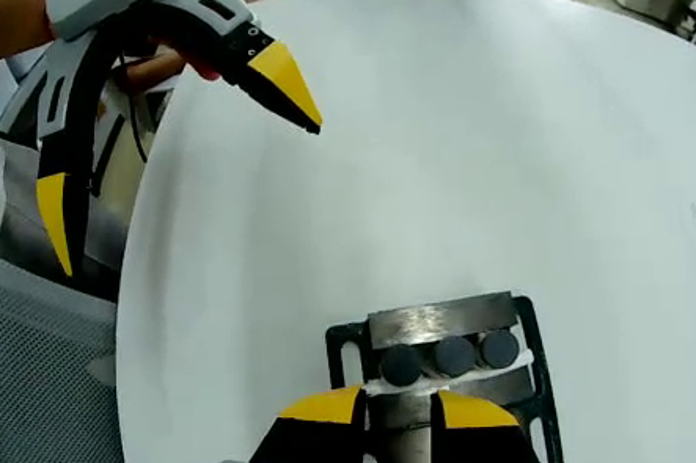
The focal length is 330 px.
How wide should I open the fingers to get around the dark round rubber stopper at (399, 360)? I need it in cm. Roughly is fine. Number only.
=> 2
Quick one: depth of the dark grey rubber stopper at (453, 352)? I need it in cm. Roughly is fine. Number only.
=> 14
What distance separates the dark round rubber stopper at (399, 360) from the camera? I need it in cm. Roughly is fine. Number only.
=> 14
